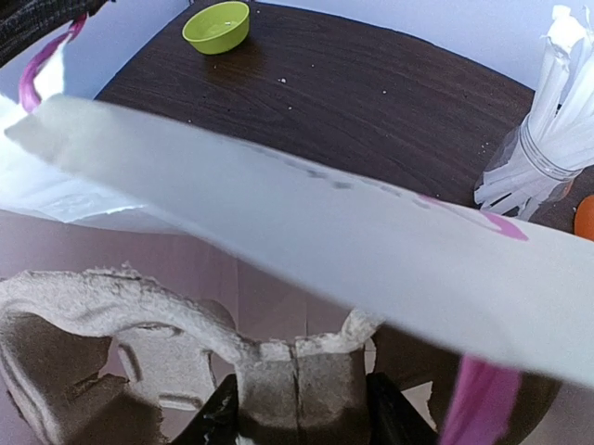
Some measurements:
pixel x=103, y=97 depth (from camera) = 48 cm.
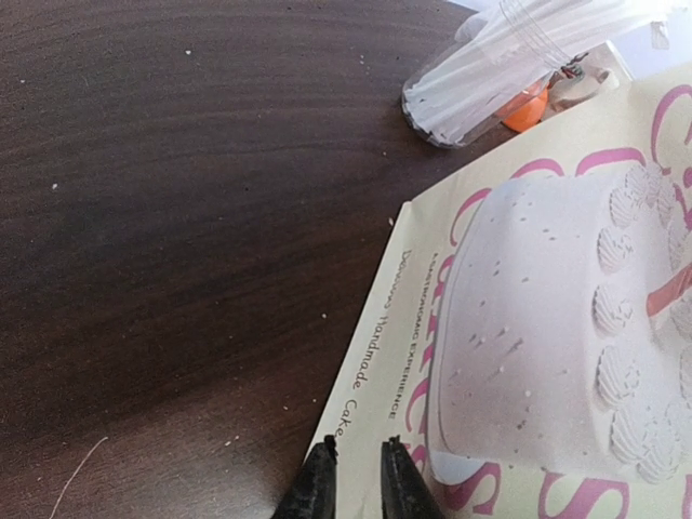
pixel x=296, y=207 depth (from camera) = 20 cm.
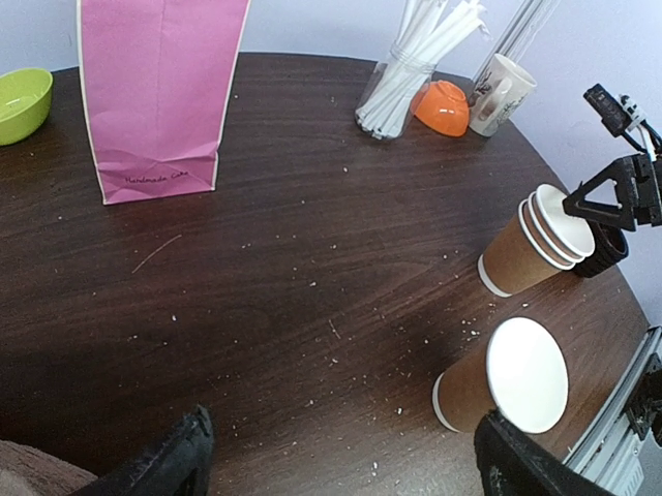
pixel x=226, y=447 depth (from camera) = 21 cm.
